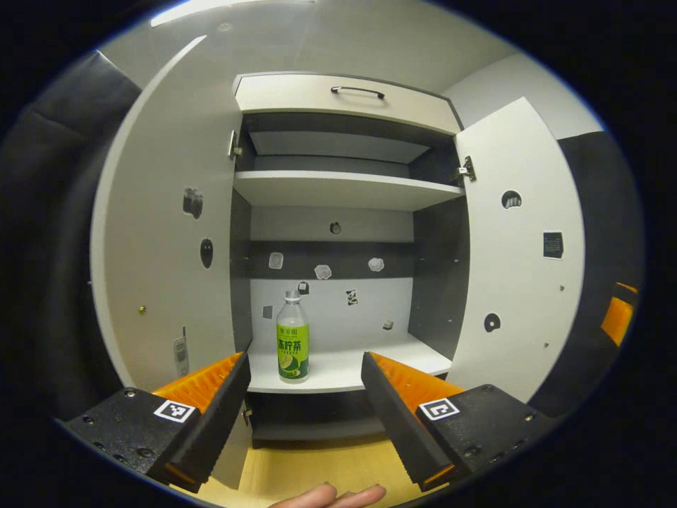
Q1. I'd like to know the distance between the white two-door cabinet at (348,106) and the green label at (293,337).
A1. 50.2 cm

Q2. The white two-door cabinet at (348,106) further away than the spot at pixel (398,137)? (yes/no)
A2. No

Q3. Give me the depth of the green label at (293,337).
A3. 35.7 cm

Q4. How far is it from the spot at pixel (240,188) over to the spot at pixel (488,305)?
A4. 54.8 cm

